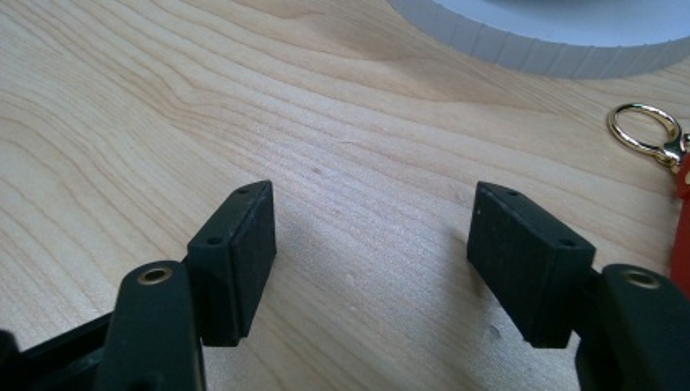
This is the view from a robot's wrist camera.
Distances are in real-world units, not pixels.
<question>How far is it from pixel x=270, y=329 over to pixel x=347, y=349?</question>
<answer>2.1 centimeters.</answer>
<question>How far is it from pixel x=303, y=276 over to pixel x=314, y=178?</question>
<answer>3.3 centimeters.</answer>
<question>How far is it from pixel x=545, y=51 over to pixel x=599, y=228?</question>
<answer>7.0 centimeters.</answer>
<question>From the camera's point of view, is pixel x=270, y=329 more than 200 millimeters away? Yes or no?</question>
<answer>No.</answer>
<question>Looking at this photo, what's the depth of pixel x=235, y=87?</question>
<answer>14.0 centimeters.</answer>
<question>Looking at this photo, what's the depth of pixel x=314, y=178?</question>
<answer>11.9 centimeters.</answer>
